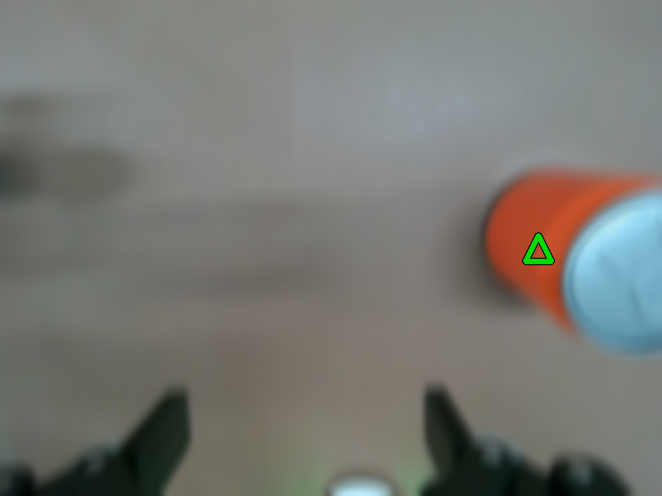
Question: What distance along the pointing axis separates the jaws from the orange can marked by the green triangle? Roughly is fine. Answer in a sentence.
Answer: The along-axis distance from the fingertips to the orange can marked by the green triangle works out to 261 millimeters.

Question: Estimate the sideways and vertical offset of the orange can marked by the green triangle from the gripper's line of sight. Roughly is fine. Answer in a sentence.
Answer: Depth aside, aligning with the orange can marked by the green triangle needs a move of 230 millimeters right and 31 millimeters up.

